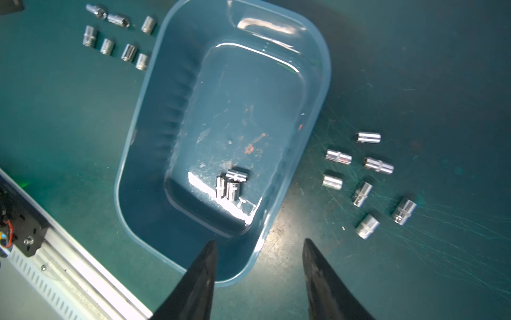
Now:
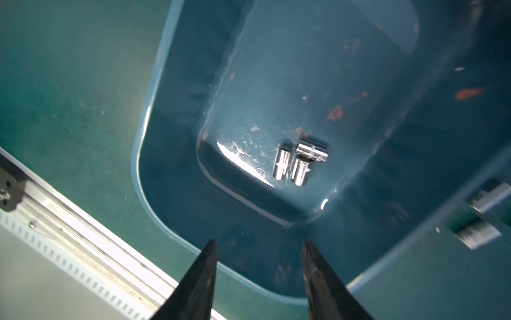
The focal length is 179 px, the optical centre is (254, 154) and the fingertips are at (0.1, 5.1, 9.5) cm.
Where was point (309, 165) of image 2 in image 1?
[236, 185]
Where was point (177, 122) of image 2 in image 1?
[148, 165]
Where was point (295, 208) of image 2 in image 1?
[234, 221]
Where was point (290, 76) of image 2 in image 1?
[219, 130]
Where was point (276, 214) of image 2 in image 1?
[221, 228]
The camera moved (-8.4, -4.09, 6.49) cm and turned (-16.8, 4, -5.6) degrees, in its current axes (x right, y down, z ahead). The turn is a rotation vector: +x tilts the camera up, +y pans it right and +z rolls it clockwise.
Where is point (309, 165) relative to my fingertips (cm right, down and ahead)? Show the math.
In image 1: (236, 185)
Lens distortion: small
With the camera's turn undone = (236, 185) rotated by (16.8, -4, 5.6) degrees = (223, 130)
Shift in x = 223 - 309 = -86 px
Pixels from centre = 223 - 254 = -31 px
Depth = (focal length * move right - pixels from centre * move ahead) / shift = (179 * (-8.4) - (-31) * 6.49) / (-86) = (-1503.6 - (-201.19)) / (-86) = -1302.41 / (-86) = 15.1 cm
Right of the camera = (x - centre x) * depth / focal length = (309 - 254) * 15.1 / 179 = 4.6 cm
Down from the camera = (y - centre y) * depth / focal length = (165 - 154) * 15.1 / 179 = 0.9 cm
From the fingertips = (right, down, depth) - fingertips = (4.6, 0.9, 15.1) - (0.1, 5.1, 9.5) = (4.5, -4.2, 5.6) cm
Is that point where the fingertips would close? no
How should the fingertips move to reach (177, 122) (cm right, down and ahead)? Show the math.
In image 1: (148, 165)
Lens distortion: small
With the camera's turn undone = (148, 165) rotated by (16.8, -4, 5.6) degrees = (128, 99)
Shift in x = 128 - 177 = -49 px
Pixels from centre = 128 - 254 = -126 px
Depth = (focal length * move right - pixels from centre * move ahead) / shift = (179 * (-8.4) - (-126) * 6.49) / (-49) = (-1503.6 - (-817.74)) / (-49) = -685.86 / (-49) = 14.0 cm
Right of the camera = (x - centre x) * depth / focal length = (177 - 254) * 14.0 / 179 = -6.0 cm
Down from the camera = (y - centre y) * depth / focal length = (122 - 154) * 14.0 / 179 = -2.5 cm
From the fingertips = (right, down, depth) - fingertips = (-6.0, -2.5, 14.0) - (0.1, 5.1, 9.5) = (-6.1, -7.6, 4.5) cm
Is that point where the fingertips would close? no
